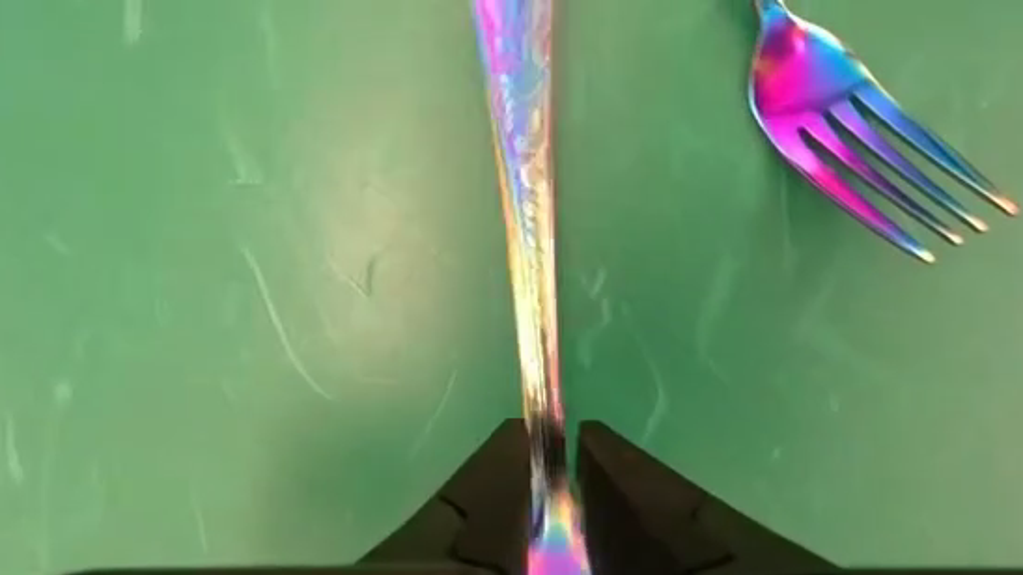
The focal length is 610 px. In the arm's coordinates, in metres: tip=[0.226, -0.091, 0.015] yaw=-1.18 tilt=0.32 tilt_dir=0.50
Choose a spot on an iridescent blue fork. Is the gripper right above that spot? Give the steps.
Iridescent blue fork: at (521, 223)
Where the gripper would land: (548, 429)
Offset right in the image ≈ -0.005 m
Offset up in the image ≈ 0.043 m
Image right, in the arm's axes = (cos(yaw), sin(yaw)) = (cos(-1.18), sin(-1.18)) = (0.381, -0.925)
Image up, in the arm's axes = (-sin(yaw), cos(yaw)) = (0.925, 0.381)
Move = offset right * image right + offset up * image up = -0.005 * (0.381, -0.925) + 0.043 * (0.925, 0.381) = (0.038, 0.021) m
Target = tip + move = (0.226, -0.091) + (0.038, 0.021) = (0.264, -0.070) m
Length of the move = sqrt(0.038^2 + 0.021^2) = 0.043 m
Lined up (within 0.02 m)? 0.043 >= 0.02, so no
